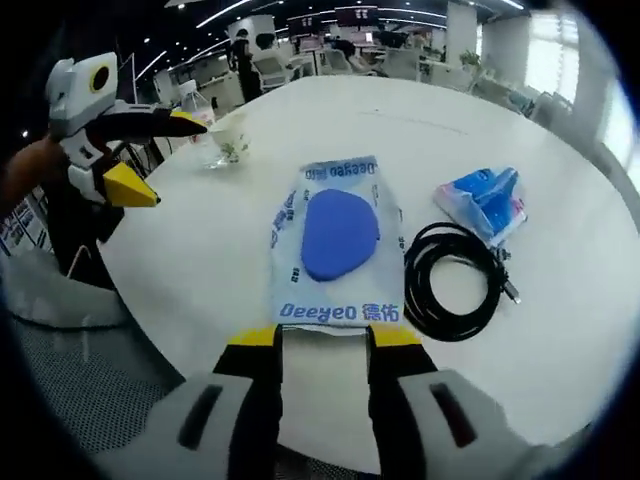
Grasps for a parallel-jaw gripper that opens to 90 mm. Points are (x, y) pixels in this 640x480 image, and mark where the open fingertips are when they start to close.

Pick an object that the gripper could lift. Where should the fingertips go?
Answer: [[447, 217], [477, 202]]

